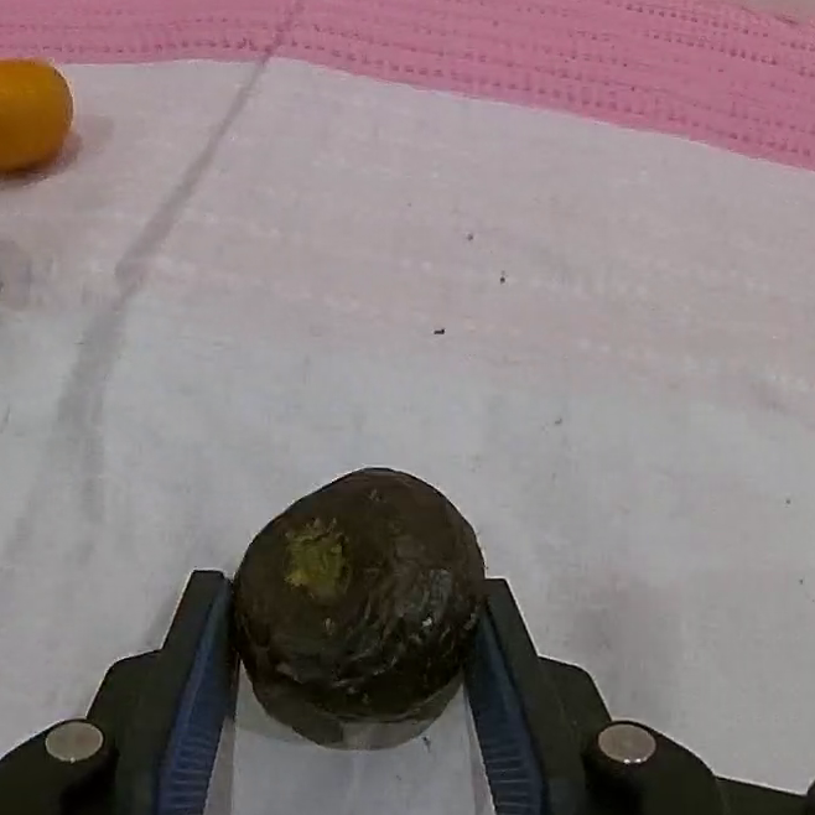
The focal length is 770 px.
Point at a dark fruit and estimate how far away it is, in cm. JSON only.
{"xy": [362, 587], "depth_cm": 10.3}
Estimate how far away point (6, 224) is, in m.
0.19
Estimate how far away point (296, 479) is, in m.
0.14
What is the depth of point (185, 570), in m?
0.13
